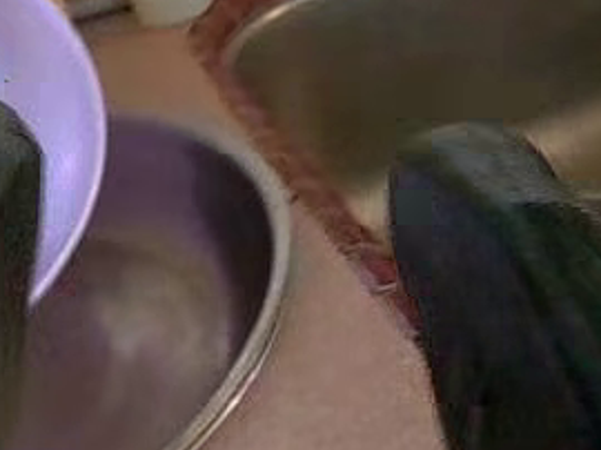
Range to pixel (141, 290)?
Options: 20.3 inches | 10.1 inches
10.1 inches
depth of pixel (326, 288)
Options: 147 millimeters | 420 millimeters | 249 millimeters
249 millimeters
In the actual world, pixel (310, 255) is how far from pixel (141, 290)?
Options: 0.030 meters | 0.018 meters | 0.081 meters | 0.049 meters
0.049 meters
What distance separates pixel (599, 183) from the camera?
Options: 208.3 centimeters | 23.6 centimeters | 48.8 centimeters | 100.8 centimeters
48.8 centimeters
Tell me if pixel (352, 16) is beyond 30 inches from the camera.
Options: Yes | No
No
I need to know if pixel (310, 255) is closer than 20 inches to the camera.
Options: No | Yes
Yes
